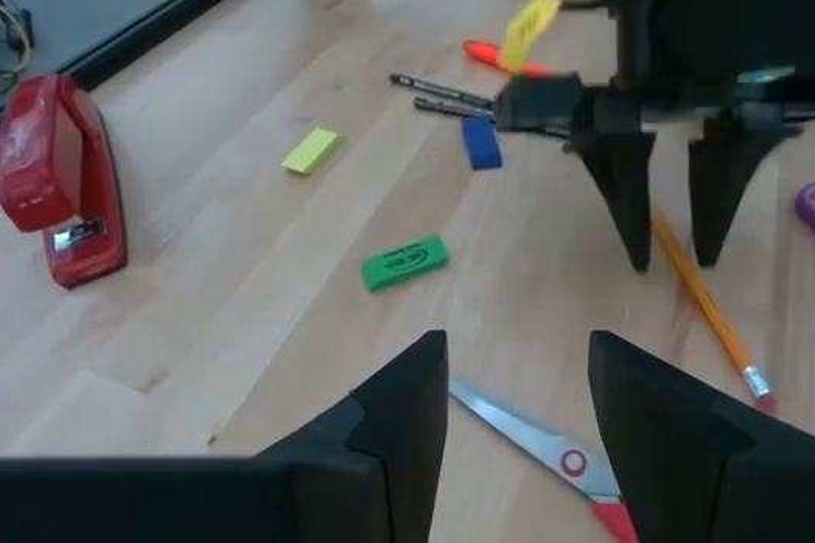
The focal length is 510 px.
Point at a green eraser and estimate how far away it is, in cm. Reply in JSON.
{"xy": [414, 260], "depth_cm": 28.9}
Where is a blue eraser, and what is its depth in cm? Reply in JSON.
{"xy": [476, 125], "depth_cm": 36.2}
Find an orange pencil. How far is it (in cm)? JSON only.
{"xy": [717, 319], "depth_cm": 26.0}
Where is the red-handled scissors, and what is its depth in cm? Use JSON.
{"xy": [580, 465], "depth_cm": 21.6}
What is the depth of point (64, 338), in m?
0.274
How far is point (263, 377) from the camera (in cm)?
25.5
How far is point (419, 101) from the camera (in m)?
0.386
